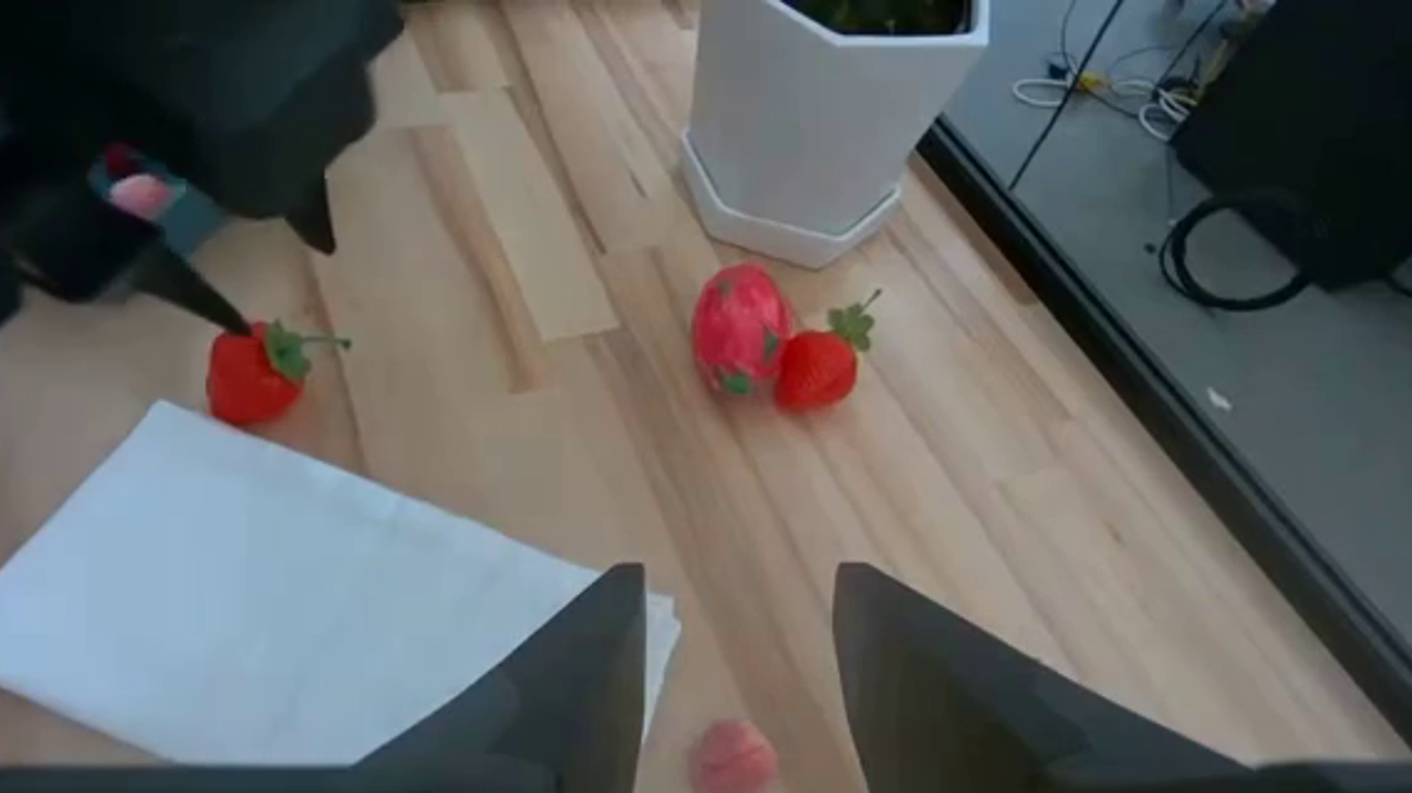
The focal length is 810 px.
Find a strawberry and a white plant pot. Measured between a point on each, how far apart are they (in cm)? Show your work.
Strawberry: at (816, 382), depth ~ 38.1 cm
White plant pot: at (816, 100), depth ~ 36.7 cm
Difference across the image ~ 12.8 cm
Depth difference = 38.1 - 36.7 = 1.4 cm
Total distance = sqrt(difference across the image**2 + depth difference**2) = sqrt(12.8**2 + 1.4**2) = 12.9 cm
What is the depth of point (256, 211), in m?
0.181
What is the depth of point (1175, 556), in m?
0.391
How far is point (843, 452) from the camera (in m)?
0.390
